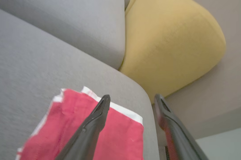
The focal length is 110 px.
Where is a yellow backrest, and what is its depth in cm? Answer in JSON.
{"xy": [170, 49], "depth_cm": 41.5}
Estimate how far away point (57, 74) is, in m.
0.225
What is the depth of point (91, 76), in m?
0.284
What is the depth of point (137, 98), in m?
0.375
